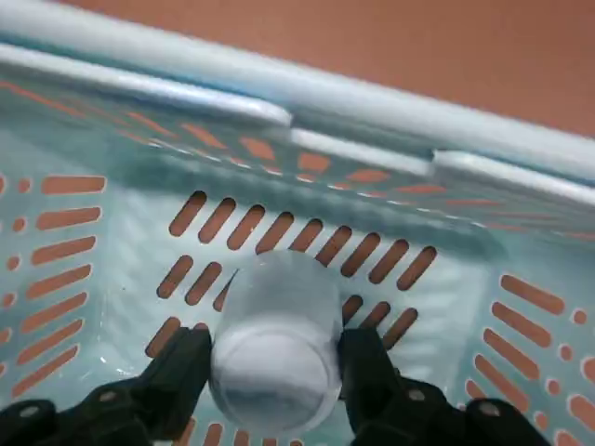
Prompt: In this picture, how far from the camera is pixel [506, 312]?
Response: 0.201 meters

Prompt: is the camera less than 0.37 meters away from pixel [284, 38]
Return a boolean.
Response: true

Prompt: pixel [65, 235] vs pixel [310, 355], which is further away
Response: pixel [65, 235]

